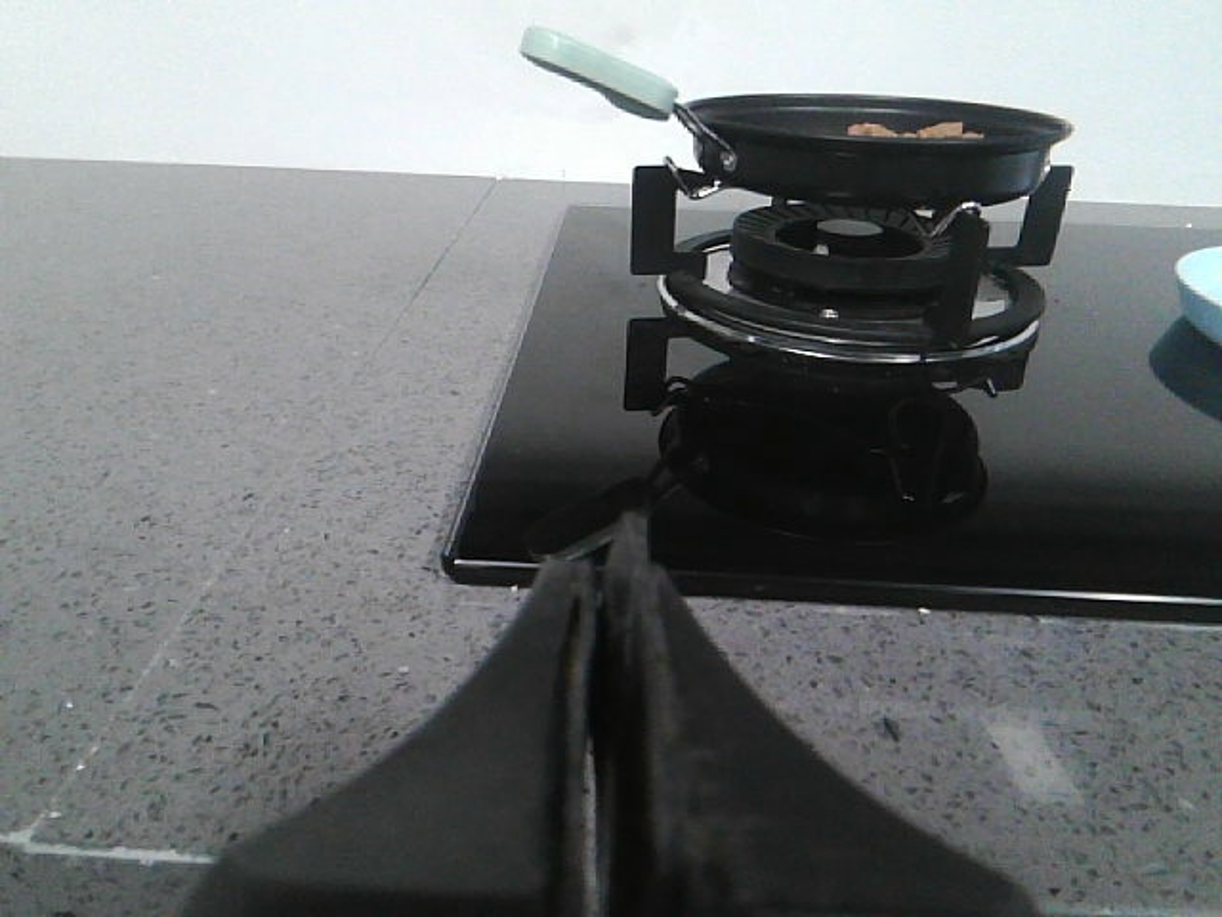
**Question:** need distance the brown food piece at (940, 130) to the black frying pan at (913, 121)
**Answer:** 5 cm

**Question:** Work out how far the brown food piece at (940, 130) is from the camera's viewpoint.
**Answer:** 43 cm

